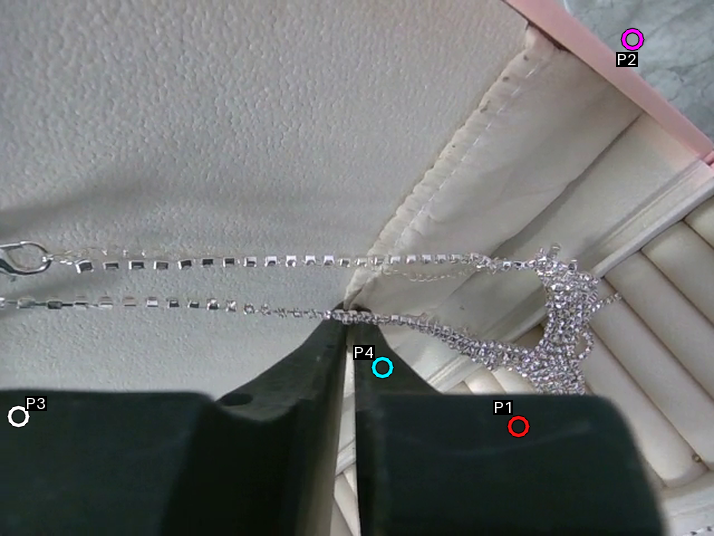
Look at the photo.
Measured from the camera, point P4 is 0.092 metres away.
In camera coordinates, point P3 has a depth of 0.033 metres.
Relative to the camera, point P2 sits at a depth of 0.178 metres.
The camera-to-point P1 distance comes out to 0.032 metres.
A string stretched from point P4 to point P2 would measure 0.178 metres.
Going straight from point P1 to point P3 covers 0.038 metres.
